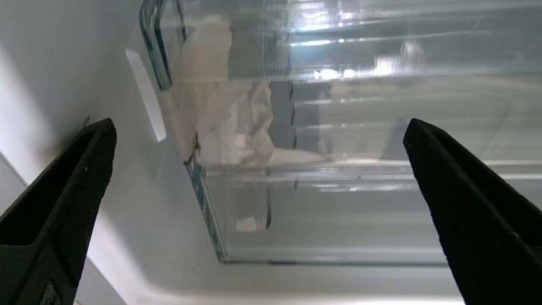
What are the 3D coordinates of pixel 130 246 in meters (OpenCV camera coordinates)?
(-0.064, 0.042, 0.170)

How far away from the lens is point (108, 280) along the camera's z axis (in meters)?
0.178

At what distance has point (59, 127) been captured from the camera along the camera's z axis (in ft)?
0.371

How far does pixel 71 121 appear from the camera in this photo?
119mm

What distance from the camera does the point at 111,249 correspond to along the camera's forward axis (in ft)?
0.528

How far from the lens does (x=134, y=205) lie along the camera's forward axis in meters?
0.170

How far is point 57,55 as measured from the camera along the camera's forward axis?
111 millimetres

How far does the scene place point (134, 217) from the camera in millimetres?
171

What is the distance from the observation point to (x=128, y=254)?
0.171 meters

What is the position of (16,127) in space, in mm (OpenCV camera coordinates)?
(-74, -7, 105)

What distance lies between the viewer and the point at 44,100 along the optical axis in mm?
106

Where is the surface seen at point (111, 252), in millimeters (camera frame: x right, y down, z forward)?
(-70, 44, 163)
